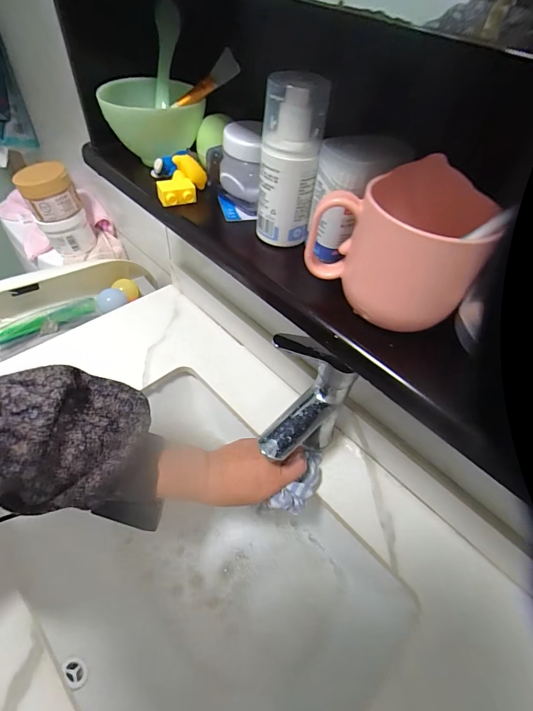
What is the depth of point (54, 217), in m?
0.694
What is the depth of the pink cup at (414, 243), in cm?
23.6
